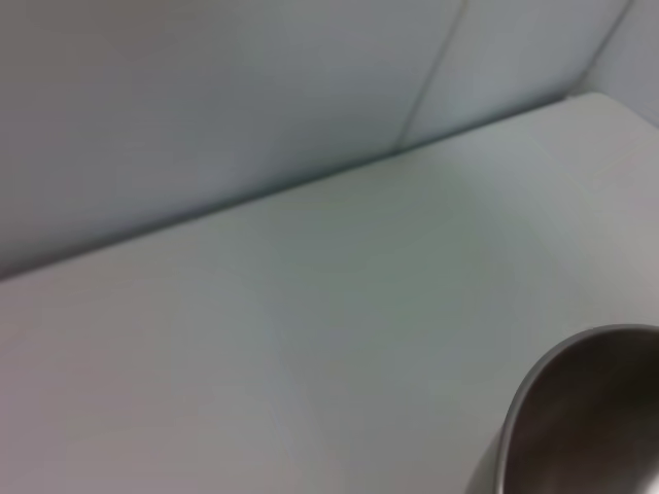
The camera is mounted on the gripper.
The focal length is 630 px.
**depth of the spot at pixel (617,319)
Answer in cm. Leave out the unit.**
46.3

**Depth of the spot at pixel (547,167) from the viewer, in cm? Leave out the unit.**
59.4

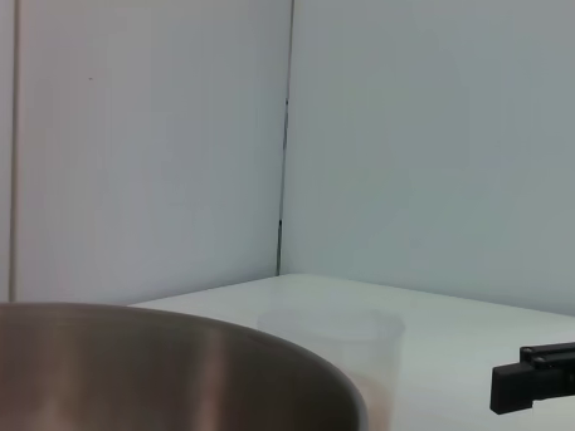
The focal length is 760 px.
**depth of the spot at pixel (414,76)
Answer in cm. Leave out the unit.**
82.2

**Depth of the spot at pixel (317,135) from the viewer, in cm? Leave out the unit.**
89.7

